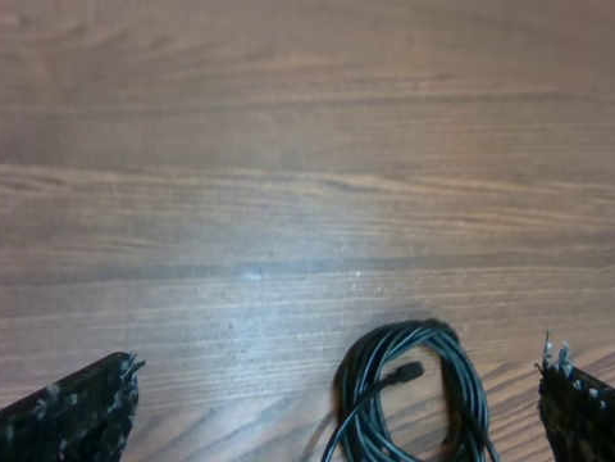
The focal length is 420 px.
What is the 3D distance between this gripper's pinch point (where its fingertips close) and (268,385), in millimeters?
193

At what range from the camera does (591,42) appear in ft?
1.69

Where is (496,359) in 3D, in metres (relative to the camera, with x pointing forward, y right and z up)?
(0.319, 0.151, -0.103)

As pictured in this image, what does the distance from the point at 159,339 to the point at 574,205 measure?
399 millimetres

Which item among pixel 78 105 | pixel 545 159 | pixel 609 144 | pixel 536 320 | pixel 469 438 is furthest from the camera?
pixel 609 144

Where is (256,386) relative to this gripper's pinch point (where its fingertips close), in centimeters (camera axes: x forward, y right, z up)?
(17.6, -4.0, -6.6)

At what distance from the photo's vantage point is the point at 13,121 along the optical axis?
0.29 meters

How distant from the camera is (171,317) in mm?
273

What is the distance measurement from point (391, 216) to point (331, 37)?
185 millimetres

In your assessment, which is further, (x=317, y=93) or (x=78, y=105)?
(x=317, y=93)

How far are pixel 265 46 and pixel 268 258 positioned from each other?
0.634 feet

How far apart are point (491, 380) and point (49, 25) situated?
43.0cm

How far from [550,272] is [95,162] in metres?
0.38

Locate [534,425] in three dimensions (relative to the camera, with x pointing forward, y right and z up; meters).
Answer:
(0.308, 0.178, -0.152)

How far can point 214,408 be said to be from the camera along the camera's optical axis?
261 millimetres

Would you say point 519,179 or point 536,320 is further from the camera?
point 519,179

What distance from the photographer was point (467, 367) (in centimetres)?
29.5

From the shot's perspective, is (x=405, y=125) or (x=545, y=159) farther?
(x=545, y=159)

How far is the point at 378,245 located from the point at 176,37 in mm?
236

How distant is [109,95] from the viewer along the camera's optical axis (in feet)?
1.04

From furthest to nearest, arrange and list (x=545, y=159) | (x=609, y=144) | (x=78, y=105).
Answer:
1. (x=609, y=144)
2. (x=545, y=159)
3. (x=78, y=105)

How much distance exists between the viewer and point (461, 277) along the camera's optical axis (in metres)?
0.34

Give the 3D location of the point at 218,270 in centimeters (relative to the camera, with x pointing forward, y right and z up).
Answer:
(29.1, -6.0, -2.7)

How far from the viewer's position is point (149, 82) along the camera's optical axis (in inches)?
12.91

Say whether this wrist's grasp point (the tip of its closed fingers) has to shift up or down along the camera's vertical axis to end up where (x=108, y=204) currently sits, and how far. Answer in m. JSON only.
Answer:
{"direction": "up", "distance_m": 0.051}

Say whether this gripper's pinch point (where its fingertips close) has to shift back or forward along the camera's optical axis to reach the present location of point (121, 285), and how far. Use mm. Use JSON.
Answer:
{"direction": "forward", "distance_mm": 178}

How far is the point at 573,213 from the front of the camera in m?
0.40
